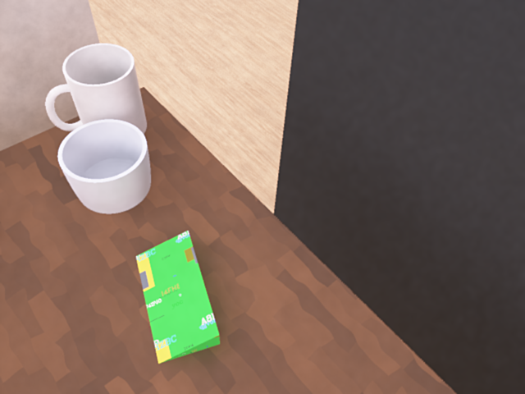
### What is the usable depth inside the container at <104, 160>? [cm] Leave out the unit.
6.3

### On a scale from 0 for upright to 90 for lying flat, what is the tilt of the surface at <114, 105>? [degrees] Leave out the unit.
0

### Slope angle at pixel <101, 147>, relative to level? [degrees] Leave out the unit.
85

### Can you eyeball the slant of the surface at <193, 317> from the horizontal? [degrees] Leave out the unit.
22

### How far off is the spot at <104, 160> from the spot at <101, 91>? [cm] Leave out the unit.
10.2

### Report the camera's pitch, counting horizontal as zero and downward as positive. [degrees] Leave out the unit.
53

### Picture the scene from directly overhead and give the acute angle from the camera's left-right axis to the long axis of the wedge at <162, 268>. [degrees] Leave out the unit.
71

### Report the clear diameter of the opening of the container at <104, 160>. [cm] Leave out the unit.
9.5

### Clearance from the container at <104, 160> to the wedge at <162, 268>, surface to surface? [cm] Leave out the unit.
7.0

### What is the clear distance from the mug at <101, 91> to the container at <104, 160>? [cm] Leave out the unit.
1.4

